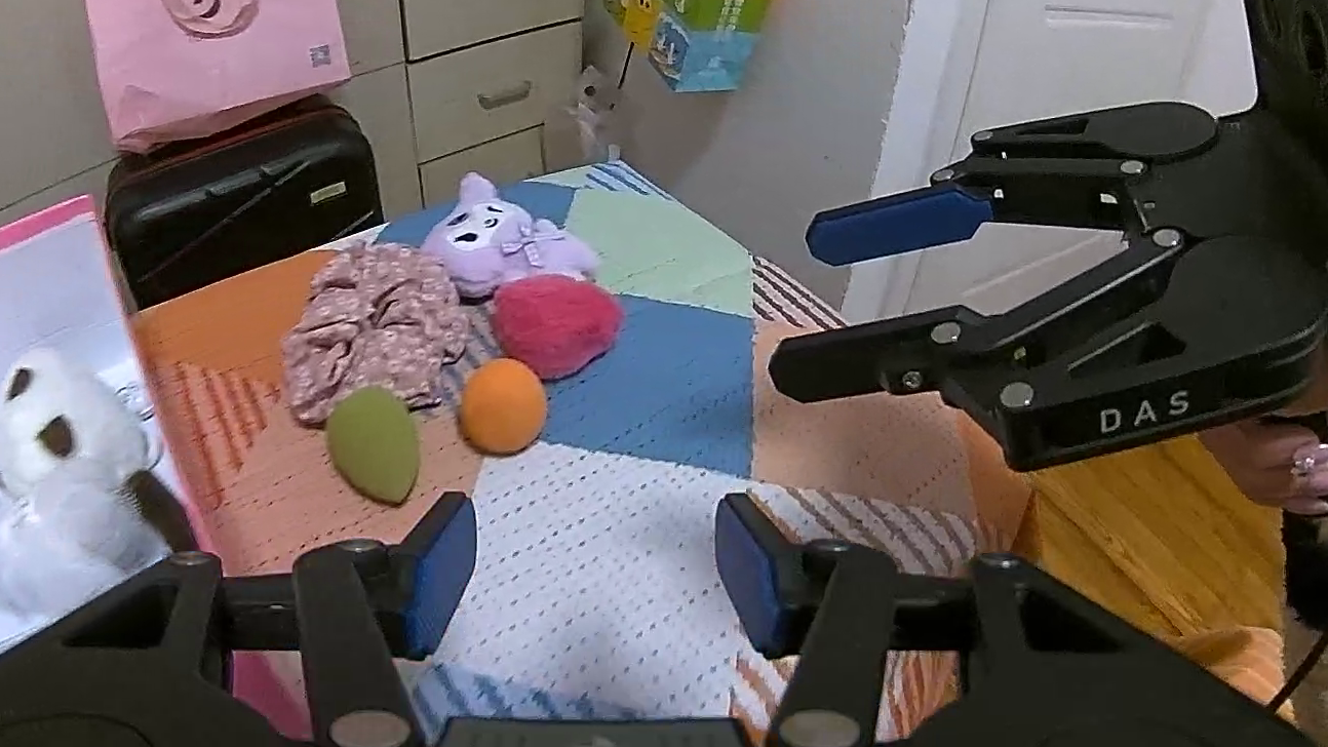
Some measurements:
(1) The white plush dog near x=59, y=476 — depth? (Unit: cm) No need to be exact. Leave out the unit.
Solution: 26
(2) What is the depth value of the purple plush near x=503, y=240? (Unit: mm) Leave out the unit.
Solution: 436
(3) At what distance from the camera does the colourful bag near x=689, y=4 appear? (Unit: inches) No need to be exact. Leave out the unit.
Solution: 35
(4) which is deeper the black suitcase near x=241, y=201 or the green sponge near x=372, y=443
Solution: black suitcase
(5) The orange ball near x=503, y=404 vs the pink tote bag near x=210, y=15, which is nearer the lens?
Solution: orange ball
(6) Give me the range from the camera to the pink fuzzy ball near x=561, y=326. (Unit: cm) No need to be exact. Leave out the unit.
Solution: 38
